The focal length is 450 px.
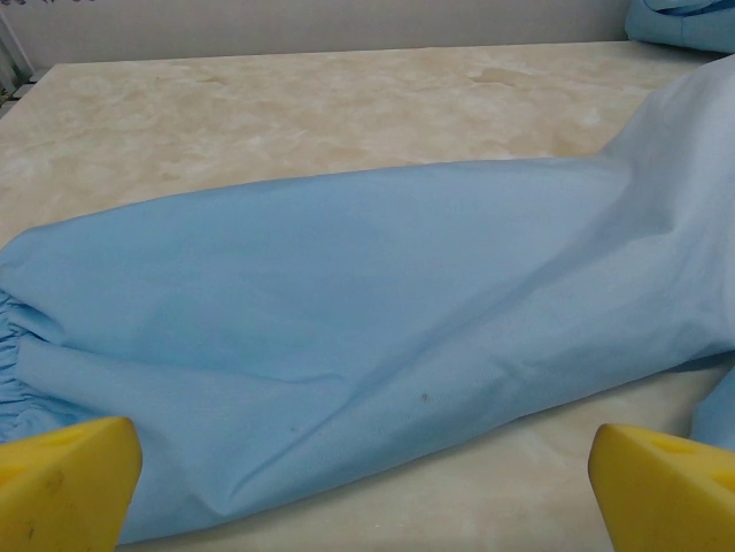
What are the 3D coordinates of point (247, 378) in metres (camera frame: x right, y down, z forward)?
(-0.036, 0.032, 0.145)

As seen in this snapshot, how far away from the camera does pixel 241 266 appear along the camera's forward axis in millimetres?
180

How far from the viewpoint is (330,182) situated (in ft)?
0.648

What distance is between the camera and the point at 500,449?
0.153m

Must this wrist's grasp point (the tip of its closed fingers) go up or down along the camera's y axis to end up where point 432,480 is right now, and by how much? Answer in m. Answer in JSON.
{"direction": "down", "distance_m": 0.031}

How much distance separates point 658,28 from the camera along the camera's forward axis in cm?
33.7

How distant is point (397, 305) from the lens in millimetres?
172

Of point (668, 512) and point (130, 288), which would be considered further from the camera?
point (130, 288)

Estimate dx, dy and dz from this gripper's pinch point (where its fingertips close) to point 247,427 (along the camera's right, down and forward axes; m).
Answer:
(-0.033, 0.008, 0.035)

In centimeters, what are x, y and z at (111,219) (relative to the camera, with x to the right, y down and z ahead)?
(-10.1, -2.5, 18.3)

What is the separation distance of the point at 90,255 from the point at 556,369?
173 millimetres

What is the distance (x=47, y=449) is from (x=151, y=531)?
0.061m

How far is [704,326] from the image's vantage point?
14.7cm

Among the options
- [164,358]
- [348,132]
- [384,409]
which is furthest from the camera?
[348,132]

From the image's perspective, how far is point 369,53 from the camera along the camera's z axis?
0.373 meters

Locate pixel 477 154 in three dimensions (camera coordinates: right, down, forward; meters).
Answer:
(0.070, -0.075, 0.271)

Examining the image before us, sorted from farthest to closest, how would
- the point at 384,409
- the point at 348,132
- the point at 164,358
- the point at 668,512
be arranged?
the point at 348,132
the point at 164,358
the point at 384,409
the point at 668,512

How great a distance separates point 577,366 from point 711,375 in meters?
0.073

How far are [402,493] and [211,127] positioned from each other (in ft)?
0.861

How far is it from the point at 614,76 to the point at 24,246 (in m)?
0.381

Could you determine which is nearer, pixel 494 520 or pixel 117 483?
pixel 117 483

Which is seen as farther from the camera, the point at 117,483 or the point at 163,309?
the point at 163,309

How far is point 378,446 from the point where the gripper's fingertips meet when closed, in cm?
3.6

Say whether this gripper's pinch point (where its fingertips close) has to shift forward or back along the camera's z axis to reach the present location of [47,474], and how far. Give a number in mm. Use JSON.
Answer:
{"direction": "back", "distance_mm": 24}

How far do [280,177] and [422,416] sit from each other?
18.0 cm

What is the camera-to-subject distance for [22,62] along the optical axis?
1.343 feet

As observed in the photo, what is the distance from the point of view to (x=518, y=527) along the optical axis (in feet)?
0.451
